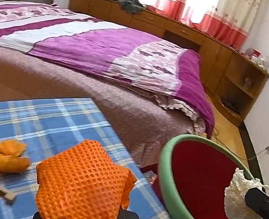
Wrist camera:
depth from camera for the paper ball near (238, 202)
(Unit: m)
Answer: 0.160 m
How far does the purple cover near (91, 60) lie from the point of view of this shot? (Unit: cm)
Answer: 83.9 cm
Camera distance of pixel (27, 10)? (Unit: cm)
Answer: 165.8 cm
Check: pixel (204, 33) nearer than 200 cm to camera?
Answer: no
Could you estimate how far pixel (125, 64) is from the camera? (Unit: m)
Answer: 0.839 m
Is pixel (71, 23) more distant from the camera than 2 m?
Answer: no
